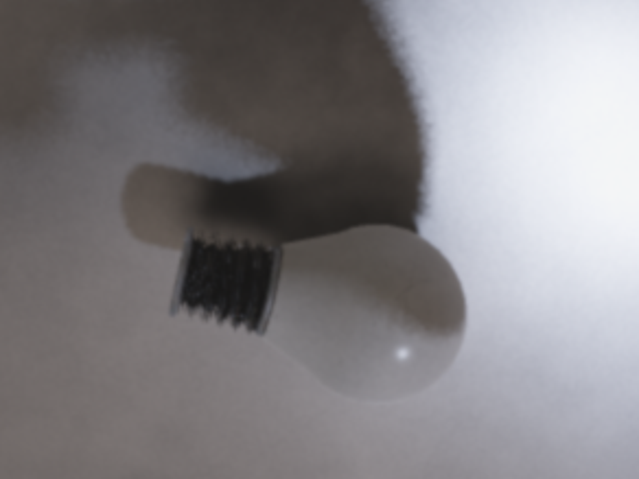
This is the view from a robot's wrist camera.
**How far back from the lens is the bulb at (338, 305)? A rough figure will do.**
roughly 114 mm

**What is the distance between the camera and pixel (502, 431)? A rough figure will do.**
roughly 154 mm

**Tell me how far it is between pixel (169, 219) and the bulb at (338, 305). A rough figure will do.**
roughly 34 mm

